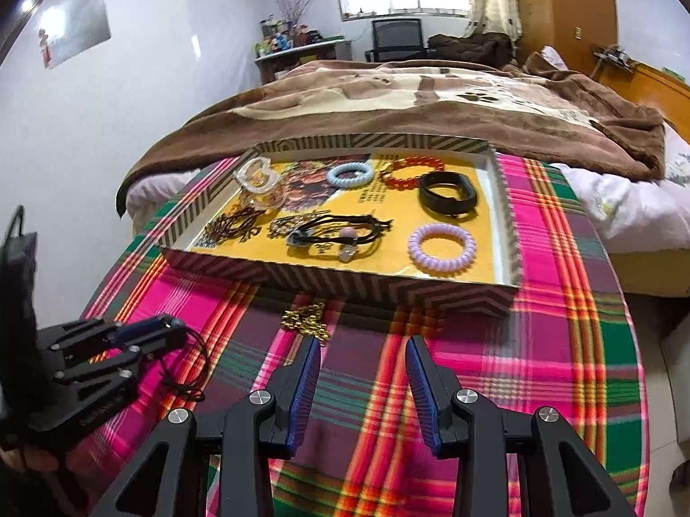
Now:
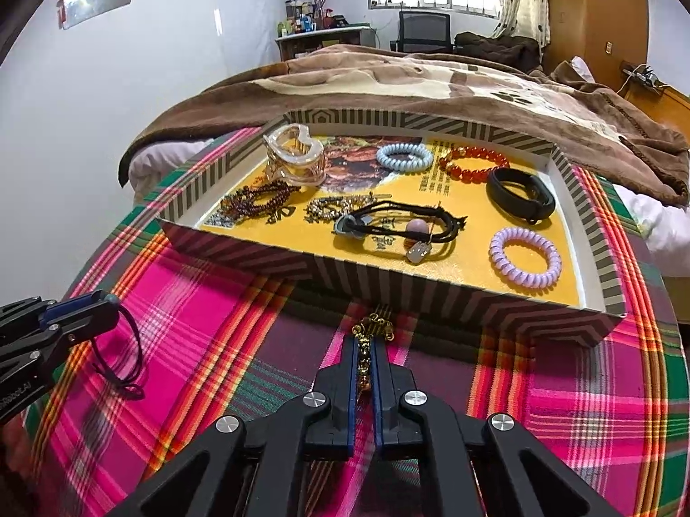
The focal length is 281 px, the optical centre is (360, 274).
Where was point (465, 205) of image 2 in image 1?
[395, 209]
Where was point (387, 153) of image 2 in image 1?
[335, 174]
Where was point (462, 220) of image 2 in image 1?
[388, 223]
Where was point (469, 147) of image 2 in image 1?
[409, 157]
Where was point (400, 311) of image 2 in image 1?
[332, 298]
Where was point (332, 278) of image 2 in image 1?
[286, 278]
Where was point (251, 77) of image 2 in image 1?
[230, 105]
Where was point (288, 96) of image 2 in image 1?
[265, 121]
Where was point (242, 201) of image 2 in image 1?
[222, 226]
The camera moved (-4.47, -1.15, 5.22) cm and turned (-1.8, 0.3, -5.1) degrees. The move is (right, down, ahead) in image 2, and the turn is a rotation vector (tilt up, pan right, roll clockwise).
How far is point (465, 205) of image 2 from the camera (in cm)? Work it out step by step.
Same point in image 1: (395, 209)
Lens distortion: too large to triangulate
Depth by eye ≈ 20.5 cm
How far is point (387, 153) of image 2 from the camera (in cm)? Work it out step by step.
Same point in image 1: (335, 174)
Lens distortion: too large to triangulate
Depth by eye ≈ 25.8 cm
